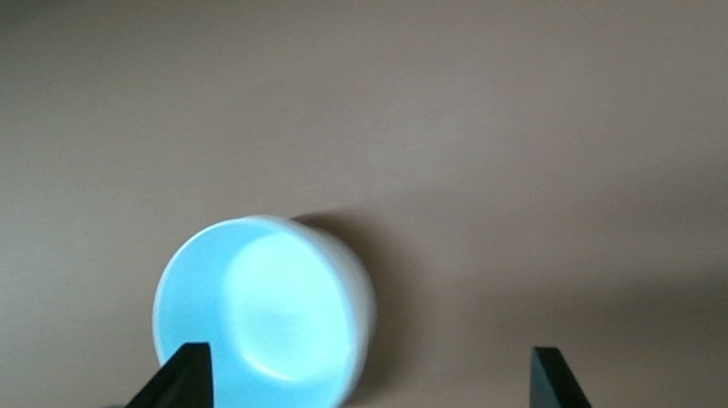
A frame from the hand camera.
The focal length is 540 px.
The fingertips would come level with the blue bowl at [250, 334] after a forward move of 17.1 centimetres.
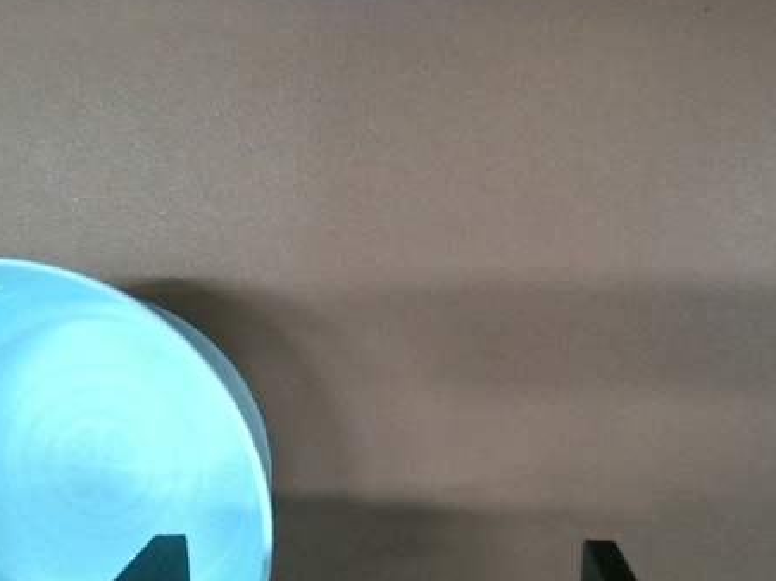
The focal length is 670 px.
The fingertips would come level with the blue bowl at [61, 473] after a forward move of 2.3 centimetres.
